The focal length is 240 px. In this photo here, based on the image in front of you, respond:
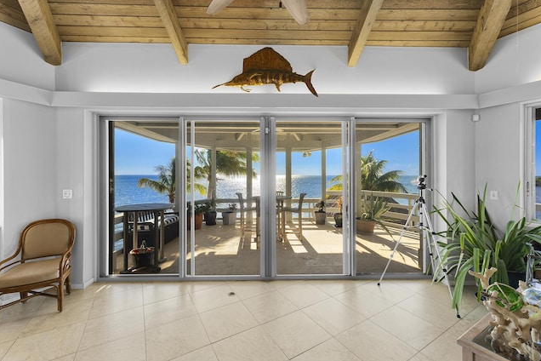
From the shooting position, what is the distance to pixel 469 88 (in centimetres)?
311

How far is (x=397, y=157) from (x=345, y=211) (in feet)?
3.34

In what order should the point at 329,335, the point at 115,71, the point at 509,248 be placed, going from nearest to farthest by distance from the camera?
the point at 329,335, the point at 509,248, the point at 115,71

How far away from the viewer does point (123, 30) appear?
2922mm

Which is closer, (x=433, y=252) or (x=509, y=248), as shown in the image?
(x=509, y=248)

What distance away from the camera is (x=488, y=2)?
259 cm

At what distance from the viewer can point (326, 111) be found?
120 inches

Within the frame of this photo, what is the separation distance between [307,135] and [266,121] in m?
0.58

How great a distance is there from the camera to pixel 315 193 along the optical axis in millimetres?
3263

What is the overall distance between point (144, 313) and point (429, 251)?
11.2ft

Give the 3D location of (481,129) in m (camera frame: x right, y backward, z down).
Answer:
(2.64, -3.01, -0.63)

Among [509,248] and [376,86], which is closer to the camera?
[509,248]

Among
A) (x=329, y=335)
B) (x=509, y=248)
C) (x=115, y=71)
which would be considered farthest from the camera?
(x=115, y=71)

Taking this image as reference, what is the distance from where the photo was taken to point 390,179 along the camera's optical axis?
10.7 ft

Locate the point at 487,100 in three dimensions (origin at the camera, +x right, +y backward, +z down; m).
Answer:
(2.60, -2.88, -0.96)

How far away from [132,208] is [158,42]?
2146 millimetres

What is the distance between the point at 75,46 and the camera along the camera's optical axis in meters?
3.01

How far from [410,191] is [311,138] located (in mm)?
1512

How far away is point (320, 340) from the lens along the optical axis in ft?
6.60

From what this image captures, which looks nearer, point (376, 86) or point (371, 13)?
point (371, 13)

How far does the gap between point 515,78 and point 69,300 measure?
5645 millimetres

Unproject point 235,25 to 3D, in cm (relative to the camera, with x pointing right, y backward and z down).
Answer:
(-42, -290, -185)

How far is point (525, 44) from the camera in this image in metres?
2.75
